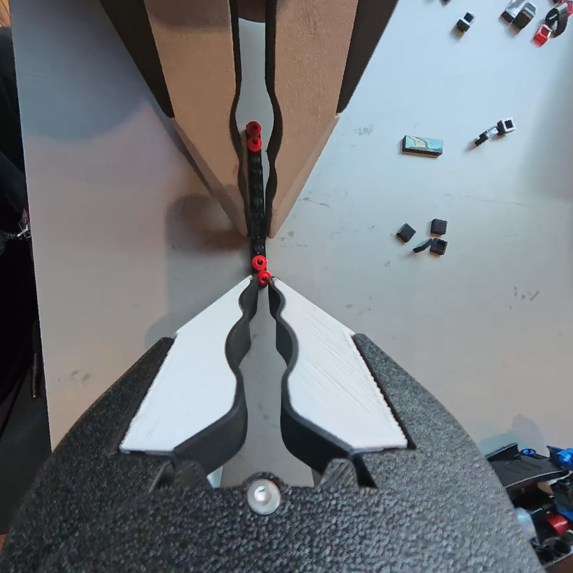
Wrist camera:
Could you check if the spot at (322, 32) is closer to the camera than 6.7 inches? yes
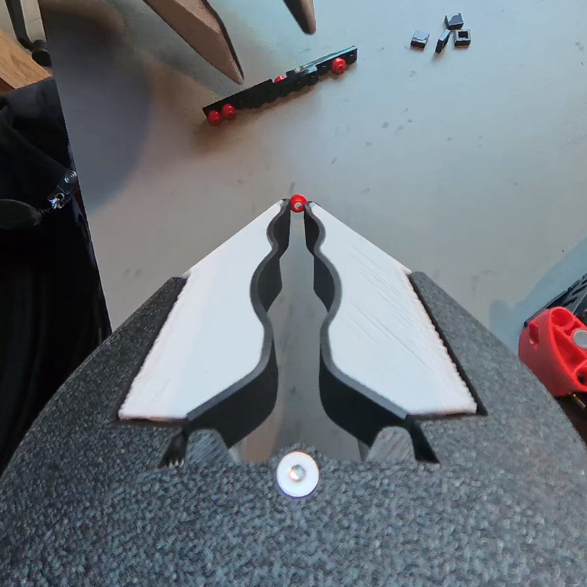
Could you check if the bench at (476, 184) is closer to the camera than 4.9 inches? no
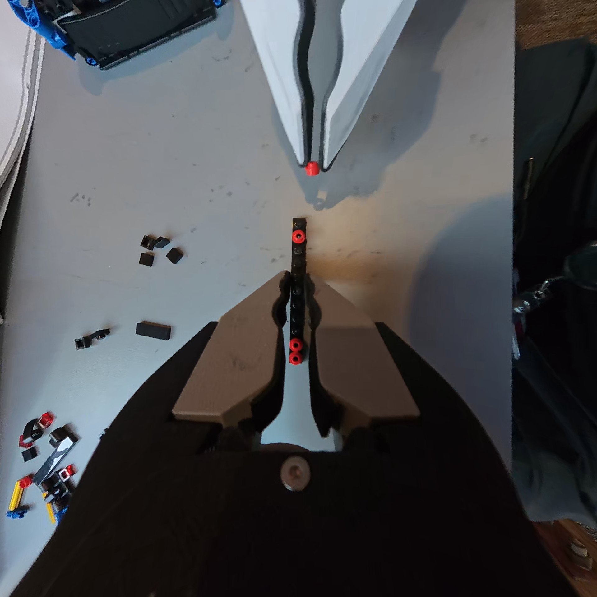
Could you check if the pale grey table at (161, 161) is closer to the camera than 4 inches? no
